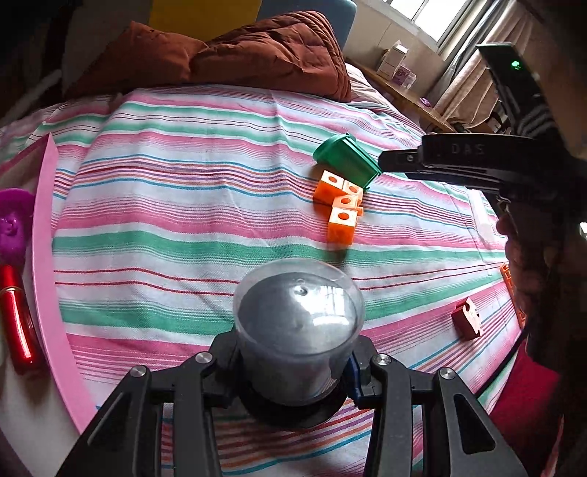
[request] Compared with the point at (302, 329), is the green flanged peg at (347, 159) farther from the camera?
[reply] Yep
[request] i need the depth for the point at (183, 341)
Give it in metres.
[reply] 0.100 metres
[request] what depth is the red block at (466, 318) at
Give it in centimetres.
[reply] 16.8 centimetres
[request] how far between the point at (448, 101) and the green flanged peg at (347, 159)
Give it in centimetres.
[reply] 154.7 centimetres
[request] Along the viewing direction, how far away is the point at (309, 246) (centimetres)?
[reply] 16.0 centimetres
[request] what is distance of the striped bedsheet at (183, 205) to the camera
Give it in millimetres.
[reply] 138 millimetres
